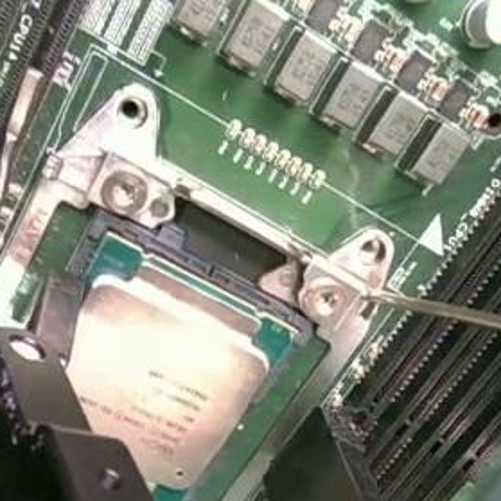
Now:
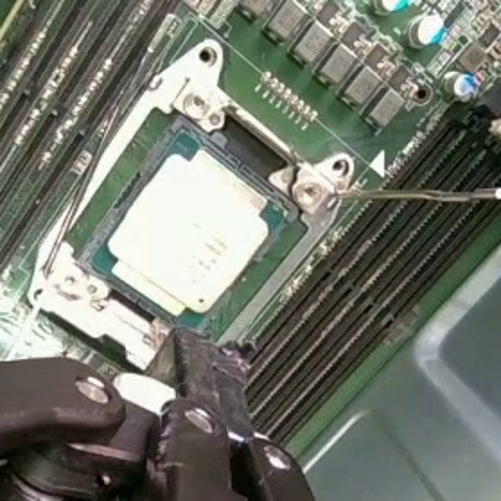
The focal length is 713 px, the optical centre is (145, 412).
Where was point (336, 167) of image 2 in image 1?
[365, 251]
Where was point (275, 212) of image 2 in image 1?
[277, 335]
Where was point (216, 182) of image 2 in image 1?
[176, 305]
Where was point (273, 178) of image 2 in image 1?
[267, 282]
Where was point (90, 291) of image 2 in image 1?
hidden
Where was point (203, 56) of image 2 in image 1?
[127, 111]
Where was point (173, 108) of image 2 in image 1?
[89, 201]
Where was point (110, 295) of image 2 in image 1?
hidden
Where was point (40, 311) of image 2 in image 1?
out of view
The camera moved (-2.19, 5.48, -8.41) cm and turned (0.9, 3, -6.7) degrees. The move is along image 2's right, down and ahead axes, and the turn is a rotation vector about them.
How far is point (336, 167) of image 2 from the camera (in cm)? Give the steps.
Match in image 1: (365, 251)
Lens distortion: small
With the camera's turn undone = (365, 251) rotated by (-0.9, -3, 6.7) degrees = (340, 289)
Shift in y = 289 - 167 = 122 px
Pixels from centre = 289 - 412 = -123 px
Depth = (focal length * move down - pixels from centre * move ahead) / shift = (713 * 5.48 - (-123) * (-8.41)) / 122 = (3907.24 - 1034.43) / 122 = 2872.81 / 122 = 23.5 cm
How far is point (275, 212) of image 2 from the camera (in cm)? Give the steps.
Match in image 1: (277, 335)
Lens distortion: small
With the camera's turn undone = (277, 335) rotated by (-0.9, -3, 6.7) degrees = (246, 360)
Shift in y = 360 - 212 = 148 px
Pixels from centre = 360 - 412 = -52 px
Depth = (focal length * move down - pixels from centre * move ahead) / shift = (713 * 5.48 - (-52) * (-8.41)) / 148 = (3907.24 - 437.32) / 148 = 3469.92 / 148 = 23.4 cm
